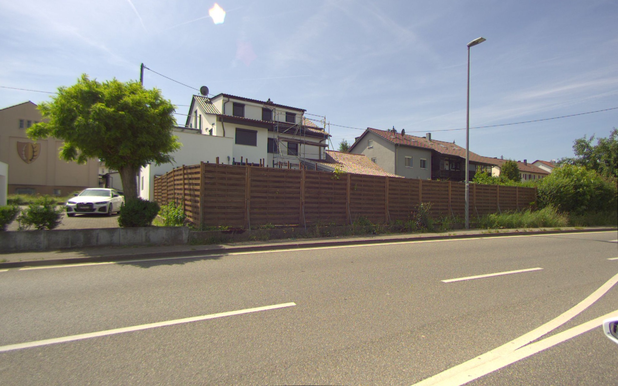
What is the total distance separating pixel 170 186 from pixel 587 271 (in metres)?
12.4

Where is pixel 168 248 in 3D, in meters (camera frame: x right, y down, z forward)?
(-3.38, 1.21, 7.48)

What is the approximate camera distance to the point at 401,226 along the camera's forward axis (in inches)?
489

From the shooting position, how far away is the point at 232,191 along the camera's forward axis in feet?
30.7

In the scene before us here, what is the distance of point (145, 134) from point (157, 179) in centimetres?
844

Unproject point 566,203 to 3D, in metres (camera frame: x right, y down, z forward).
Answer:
(14.97, 0.43, 18.57)

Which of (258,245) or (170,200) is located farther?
(170,200)

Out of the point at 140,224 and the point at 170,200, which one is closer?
the point at 140,224

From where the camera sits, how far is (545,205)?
17.0 meters

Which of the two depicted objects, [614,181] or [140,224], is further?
[614,181]

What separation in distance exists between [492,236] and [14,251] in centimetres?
1395

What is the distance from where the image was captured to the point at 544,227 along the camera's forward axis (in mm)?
14189

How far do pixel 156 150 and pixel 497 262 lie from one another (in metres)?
9.54

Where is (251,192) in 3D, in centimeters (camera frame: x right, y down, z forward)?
(-184, -9, 968)

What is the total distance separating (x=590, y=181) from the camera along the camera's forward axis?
18942mm

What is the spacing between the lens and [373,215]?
12.1m

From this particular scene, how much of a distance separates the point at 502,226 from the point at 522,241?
2781 millimetres

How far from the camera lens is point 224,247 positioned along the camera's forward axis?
7.91 metres

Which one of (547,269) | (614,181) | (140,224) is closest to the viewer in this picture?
(547,269)

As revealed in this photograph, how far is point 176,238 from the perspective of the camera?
8449 millimetres

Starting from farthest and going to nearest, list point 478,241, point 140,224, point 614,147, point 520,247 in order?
point 614,147, point 478,241, point 520,247, point 140,224

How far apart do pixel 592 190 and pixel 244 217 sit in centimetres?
2072

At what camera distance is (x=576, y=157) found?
940 inches
